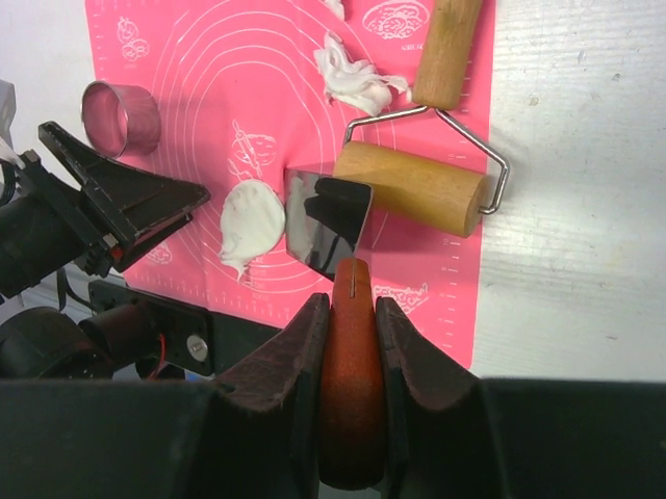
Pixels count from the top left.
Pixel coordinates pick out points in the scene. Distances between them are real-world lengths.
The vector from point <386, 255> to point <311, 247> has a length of 2.6in.
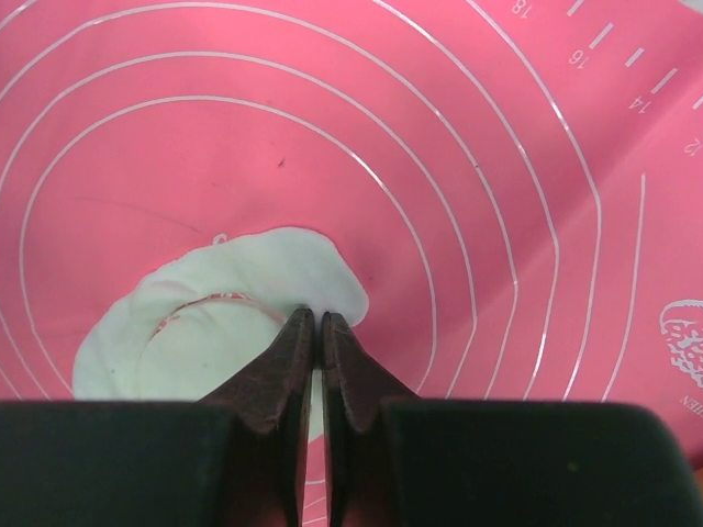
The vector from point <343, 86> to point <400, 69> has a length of 0.6in.
